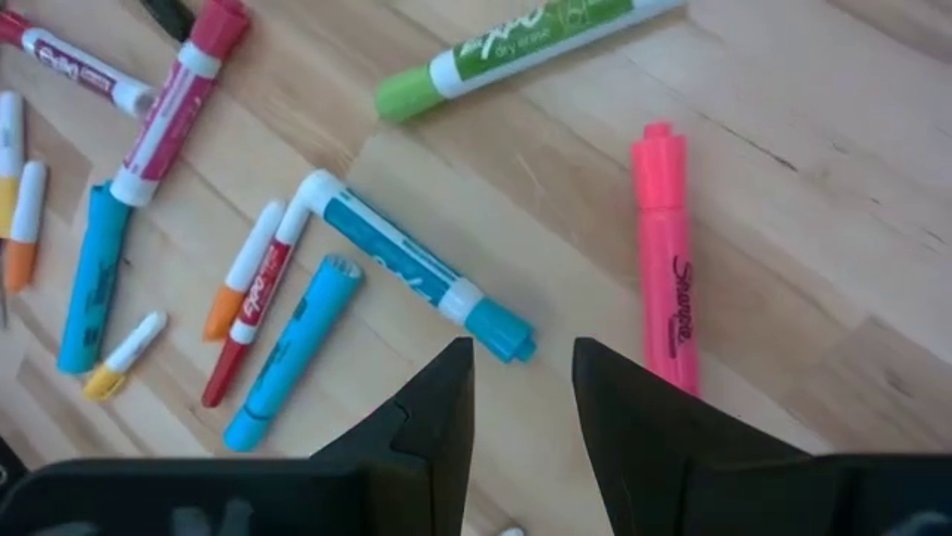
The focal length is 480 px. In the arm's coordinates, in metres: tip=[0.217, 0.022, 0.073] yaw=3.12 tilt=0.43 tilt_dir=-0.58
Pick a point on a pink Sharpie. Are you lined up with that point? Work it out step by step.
Pink Sharpie: at (664, 255)
Going straight down, the gripper lands at: (585, 290)
Gap right in the image: about 0.028 m
Gap up in the image: about 0.017 m
Image right, in the arm's axes = (cos(yaw), sin(yaw)) = (cos(3.12), sin(3.12)) = (-1.000, 0.022)
Image up, in the arm's axes = (-sin(yaw), cos(yaw)) = (-0.022, -1.000)
Move = gap right * image right + gap up * image up = 0.028 * (-1.000, 0.022) + 0.017 * (-0.022, -1.000) = (-0.028, -0.016) m
Target = tip + move = (0.217, 0.022) + (-0.028, -0.016) = (0.189, 0.006) m
Length of the move = sqrt((-0.028)^2 + (-0.016)^2) = 0.032 m
Lined up (within 0.02 m)? 0.032 >= 0.02, so no
